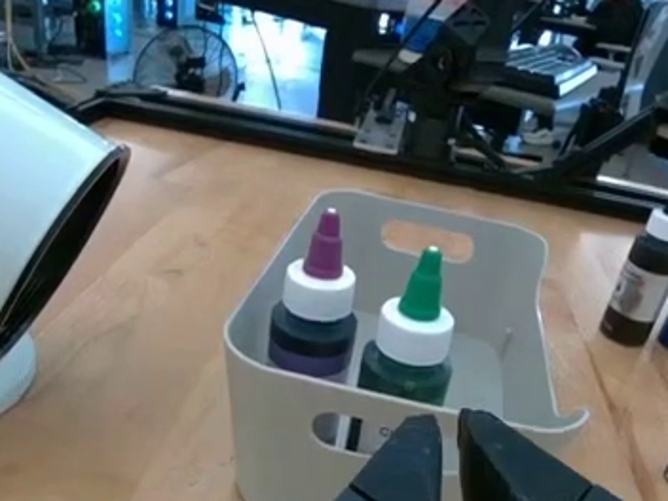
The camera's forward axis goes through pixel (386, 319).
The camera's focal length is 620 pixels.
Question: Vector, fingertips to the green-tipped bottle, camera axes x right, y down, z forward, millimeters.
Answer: (-3, -5, 112)

